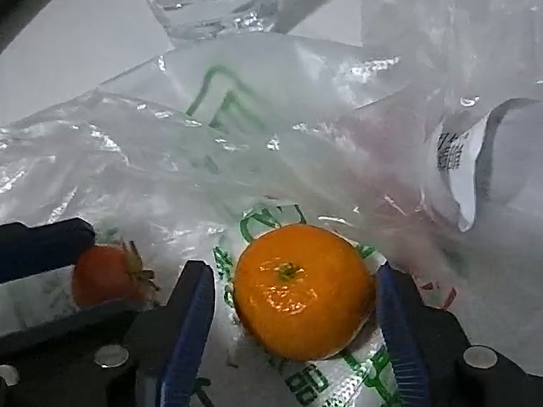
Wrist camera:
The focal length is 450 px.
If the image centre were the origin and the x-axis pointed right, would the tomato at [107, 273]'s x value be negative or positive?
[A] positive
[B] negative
[B] negative
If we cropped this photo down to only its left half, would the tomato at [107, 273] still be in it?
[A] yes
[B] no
[A] yes
